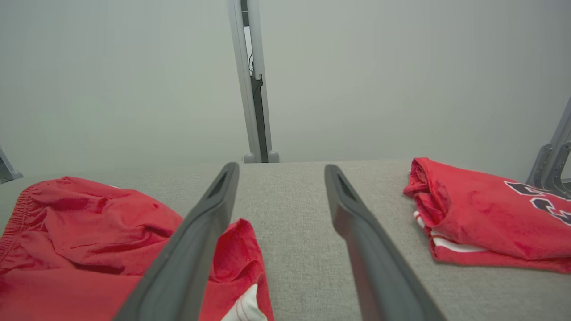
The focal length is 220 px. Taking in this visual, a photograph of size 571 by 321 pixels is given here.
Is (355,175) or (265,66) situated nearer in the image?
(355,175)

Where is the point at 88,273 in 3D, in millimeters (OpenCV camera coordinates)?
(-172, 86, 182)

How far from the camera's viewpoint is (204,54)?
0.64 m

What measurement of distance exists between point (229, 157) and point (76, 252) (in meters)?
0.61

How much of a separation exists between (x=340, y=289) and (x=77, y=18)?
0.96 meters

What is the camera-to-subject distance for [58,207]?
26.9 cm

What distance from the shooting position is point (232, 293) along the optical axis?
0.17m

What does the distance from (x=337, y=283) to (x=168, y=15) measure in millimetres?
780

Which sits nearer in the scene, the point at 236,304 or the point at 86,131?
the point at 236,304

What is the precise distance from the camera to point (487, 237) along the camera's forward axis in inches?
8.02

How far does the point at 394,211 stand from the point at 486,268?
0.340ft

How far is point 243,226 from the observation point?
0.22 meters

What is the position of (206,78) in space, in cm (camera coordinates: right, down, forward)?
(-24.4, -30.9, 67.5)

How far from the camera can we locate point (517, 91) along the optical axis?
65.3 centimetres

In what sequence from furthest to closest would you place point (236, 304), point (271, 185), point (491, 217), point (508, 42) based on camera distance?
1. point (508, 42)
2. point (271, 185)
3. point (491, 217)
4. point (236, 304)

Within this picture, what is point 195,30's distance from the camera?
0.61 meters

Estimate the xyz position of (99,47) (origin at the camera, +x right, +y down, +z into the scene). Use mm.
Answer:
(-569, -397, 638)

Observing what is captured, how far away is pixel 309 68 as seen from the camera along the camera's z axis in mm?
656

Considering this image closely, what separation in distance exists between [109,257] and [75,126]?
87.5cm

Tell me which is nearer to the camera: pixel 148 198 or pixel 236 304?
pixel 236 304

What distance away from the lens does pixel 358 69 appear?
651mm

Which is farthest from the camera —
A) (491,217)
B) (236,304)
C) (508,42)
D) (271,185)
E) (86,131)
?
(86,131)

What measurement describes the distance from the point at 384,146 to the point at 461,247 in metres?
0.61
